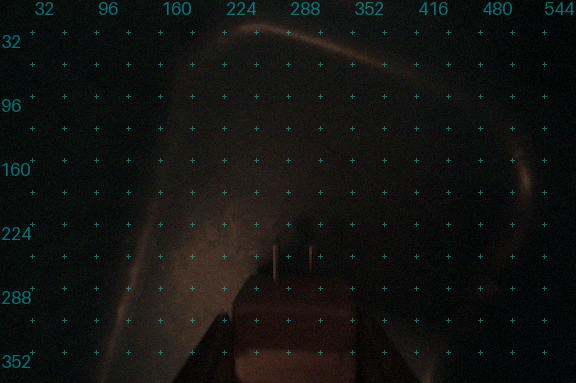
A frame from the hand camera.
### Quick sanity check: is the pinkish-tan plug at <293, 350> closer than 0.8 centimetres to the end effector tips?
no

